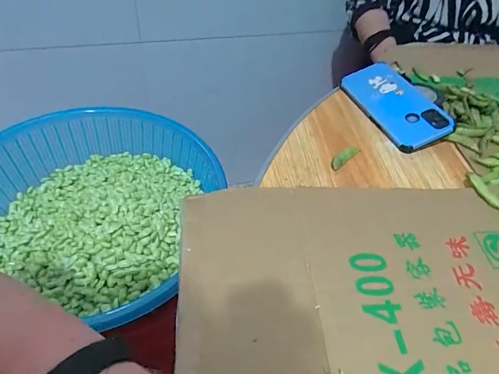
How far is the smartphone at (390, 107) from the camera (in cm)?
51.1
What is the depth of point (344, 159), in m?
0.45
